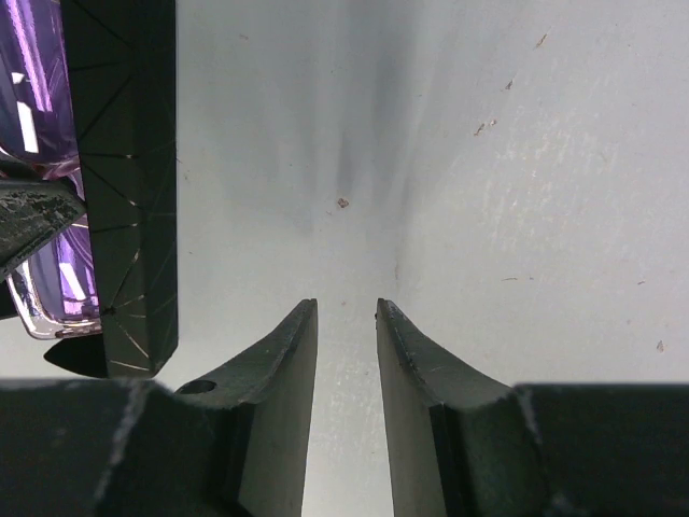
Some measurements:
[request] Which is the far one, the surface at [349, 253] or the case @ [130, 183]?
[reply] Looks like the surface at [349, 253].
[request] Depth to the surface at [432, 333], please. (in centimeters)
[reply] That's 18.9 centimeters.
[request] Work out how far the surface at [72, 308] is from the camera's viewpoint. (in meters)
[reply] It's roughly 0.180 meters from the lens.
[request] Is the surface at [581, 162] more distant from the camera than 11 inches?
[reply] No
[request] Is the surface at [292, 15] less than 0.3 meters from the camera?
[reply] Yes
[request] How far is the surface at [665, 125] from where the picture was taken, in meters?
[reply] Roughly 0.138 meters from the viewpoint.
